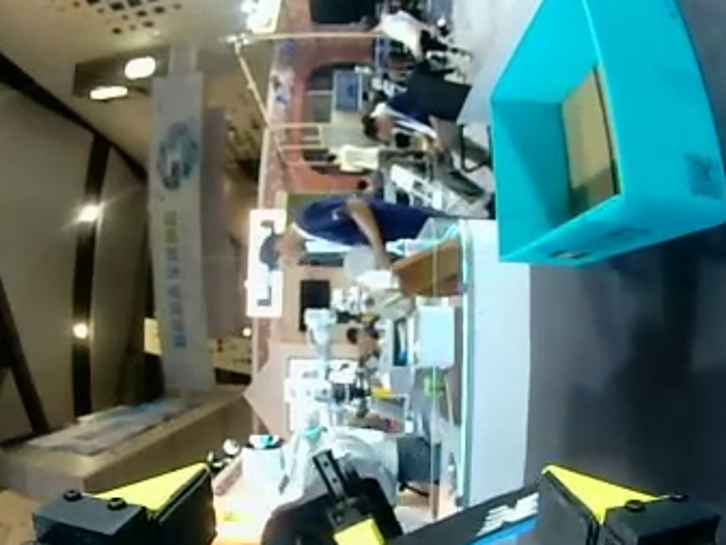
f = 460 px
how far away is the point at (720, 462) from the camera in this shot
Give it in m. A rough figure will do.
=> About 0.31 metres.
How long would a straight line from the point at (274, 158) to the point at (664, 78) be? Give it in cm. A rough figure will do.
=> About 683 centimetres.
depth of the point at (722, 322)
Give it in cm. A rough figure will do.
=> About 34 centimetres.
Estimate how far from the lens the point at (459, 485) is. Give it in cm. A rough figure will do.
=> About 132 centimetres.
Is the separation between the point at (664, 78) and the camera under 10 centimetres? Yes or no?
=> No.
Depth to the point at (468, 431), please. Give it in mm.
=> About 1307 millimetres.
